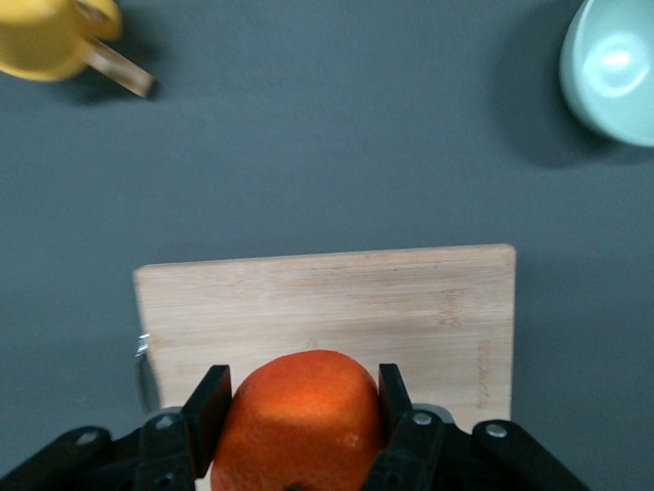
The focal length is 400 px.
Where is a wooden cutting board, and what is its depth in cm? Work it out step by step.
Location: (427, 311)
Endpoints: (149, 354), (512, 336)
Size in the image = √((512 - 149)² + (354 - 336)²) = 363 px
Actual size ≈ 33.0 cm
Depth = focal length · actual size / size in the image = 400 · 33.0 / 363 = 36.4 cm
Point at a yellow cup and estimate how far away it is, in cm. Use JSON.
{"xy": [46, 35], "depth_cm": 24.2}
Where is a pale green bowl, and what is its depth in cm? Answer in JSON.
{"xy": [607, 55], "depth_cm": 30.9}
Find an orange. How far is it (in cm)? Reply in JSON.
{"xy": [302, 429], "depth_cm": 12.8}
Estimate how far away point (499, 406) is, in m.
0.370
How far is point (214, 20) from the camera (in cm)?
31.6
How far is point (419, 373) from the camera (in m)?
0.362
